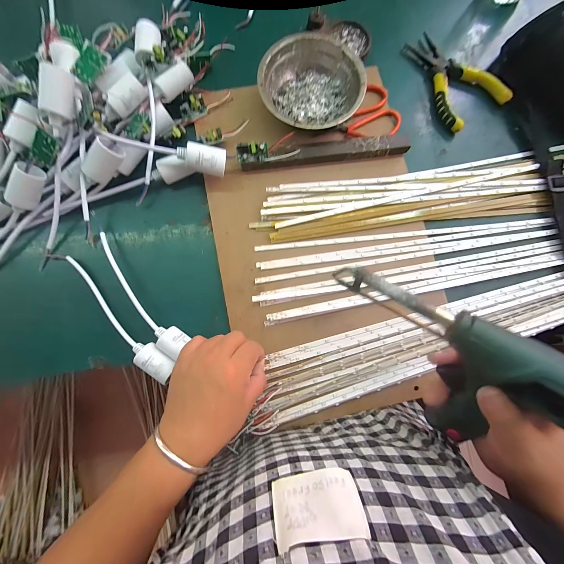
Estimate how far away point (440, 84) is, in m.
0.340
